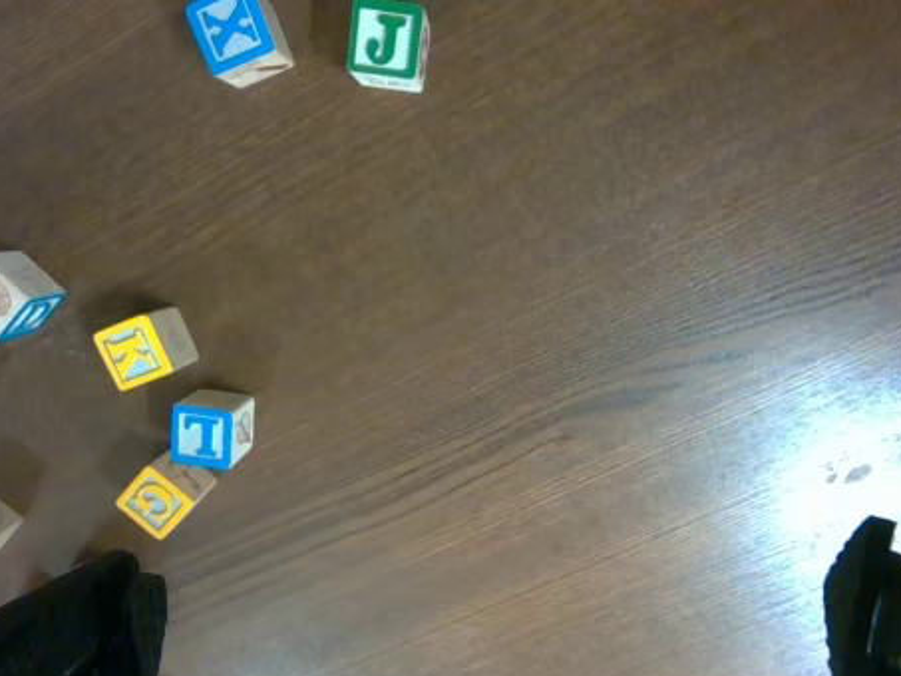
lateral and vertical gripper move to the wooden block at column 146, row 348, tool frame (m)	0.15 left / 0.05 down
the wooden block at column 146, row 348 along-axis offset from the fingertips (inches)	8
